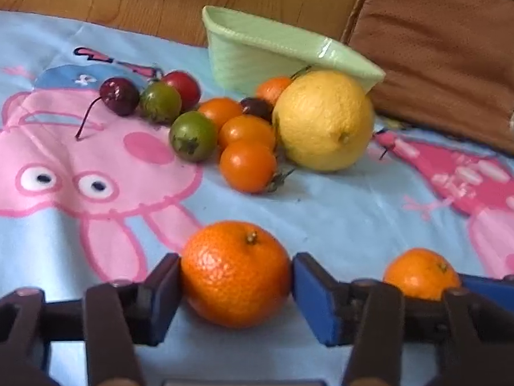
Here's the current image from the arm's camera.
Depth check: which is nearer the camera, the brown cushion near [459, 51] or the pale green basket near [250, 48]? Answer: the pale green basket
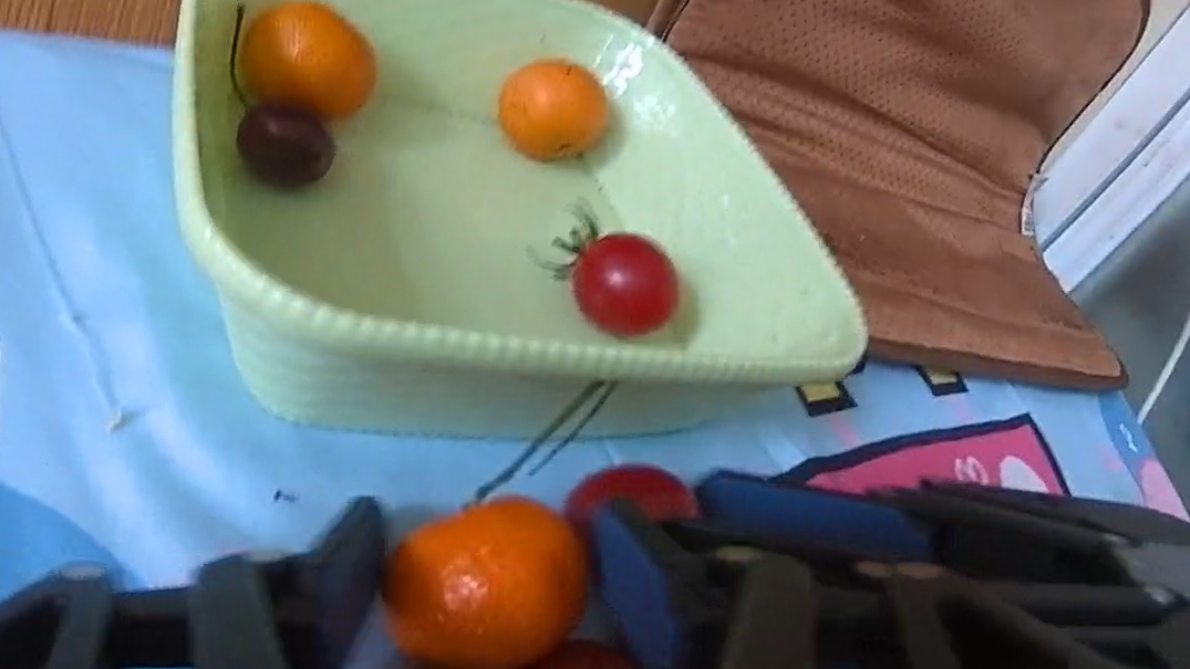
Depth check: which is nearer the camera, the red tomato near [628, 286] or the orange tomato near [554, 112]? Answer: the red tomato
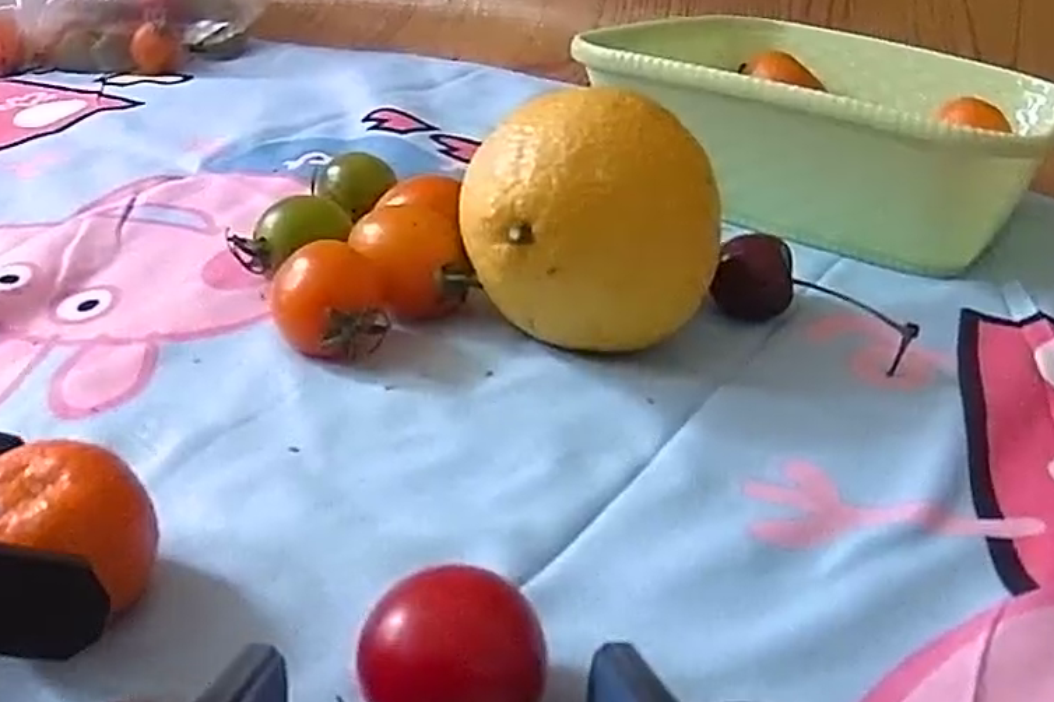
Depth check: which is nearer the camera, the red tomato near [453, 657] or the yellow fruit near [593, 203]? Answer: the red tomato
